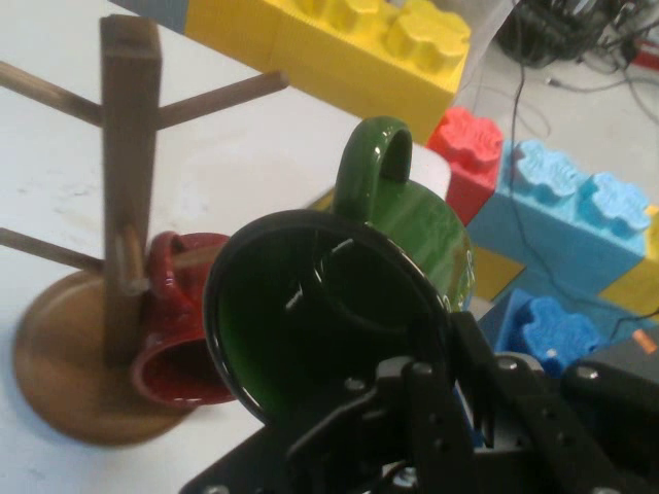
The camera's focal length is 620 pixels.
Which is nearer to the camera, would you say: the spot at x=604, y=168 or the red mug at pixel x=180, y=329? The red mug at pixel x=180, y=329 is nearer.
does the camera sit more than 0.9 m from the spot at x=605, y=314 yes
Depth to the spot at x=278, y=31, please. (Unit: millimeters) It's about 1002 mm away.
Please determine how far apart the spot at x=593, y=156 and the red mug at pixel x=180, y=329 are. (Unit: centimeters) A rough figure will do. ~163 cm
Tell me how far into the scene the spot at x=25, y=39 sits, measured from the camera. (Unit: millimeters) 655 mm or so.
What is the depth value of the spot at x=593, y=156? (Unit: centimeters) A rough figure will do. Its depth is about 177 cm.
